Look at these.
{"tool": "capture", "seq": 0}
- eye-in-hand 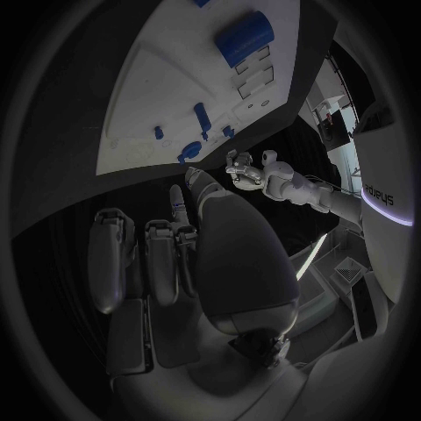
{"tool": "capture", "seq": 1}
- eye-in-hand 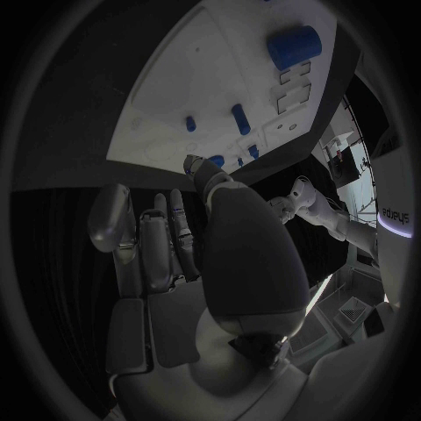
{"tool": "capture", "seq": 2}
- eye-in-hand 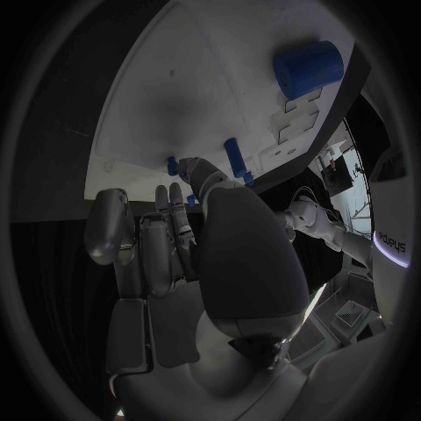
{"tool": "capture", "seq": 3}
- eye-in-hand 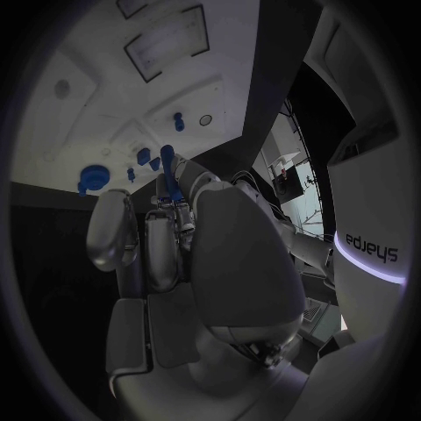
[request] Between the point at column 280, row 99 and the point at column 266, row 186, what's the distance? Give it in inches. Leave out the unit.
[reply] 53.3
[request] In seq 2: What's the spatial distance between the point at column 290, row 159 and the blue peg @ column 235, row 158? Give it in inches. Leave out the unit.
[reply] 11.5
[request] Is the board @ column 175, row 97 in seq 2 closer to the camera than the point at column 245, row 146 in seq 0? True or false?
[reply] True.
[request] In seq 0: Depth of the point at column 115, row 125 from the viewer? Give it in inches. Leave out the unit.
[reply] 4.2
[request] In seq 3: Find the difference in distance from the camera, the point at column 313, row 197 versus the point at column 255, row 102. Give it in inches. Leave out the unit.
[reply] 80.4
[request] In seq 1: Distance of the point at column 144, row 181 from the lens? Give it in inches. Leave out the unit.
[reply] 11.1
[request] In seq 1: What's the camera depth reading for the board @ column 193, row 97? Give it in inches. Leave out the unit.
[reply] 4.6
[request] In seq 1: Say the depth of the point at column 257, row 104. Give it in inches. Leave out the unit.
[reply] 6.4
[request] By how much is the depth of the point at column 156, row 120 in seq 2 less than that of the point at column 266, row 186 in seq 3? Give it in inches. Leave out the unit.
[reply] 51.9
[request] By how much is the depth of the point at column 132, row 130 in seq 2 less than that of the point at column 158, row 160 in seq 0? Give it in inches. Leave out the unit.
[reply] 8.7
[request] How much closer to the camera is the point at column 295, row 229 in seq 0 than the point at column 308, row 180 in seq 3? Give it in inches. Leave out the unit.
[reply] 42.5
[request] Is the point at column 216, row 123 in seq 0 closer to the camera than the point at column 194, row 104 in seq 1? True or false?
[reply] False.
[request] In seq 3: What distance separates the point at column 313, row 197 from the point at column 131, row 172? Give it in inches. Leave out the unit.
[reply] 135.2
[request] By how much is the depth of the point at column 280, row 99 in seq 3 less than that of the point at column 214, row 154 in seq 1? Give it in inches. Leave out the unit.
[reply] 4.0
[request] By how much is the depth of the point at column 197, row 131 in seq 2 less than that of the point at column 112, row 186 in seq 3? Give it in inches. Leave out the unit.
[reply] 5.0
